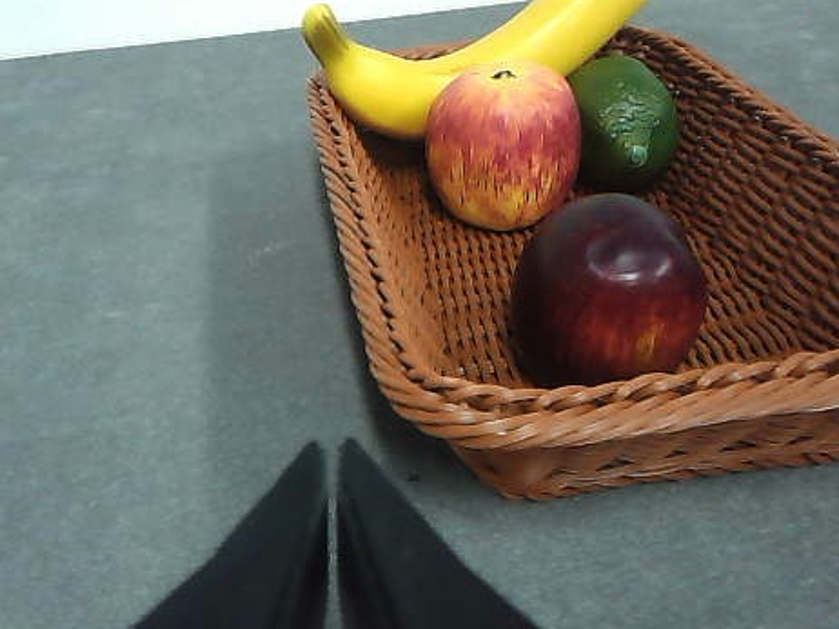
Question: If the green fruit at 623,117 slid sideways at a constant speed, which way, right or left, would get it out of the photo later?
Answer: Left.

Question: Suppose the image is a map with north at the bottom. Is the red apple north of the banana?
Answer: Yes.

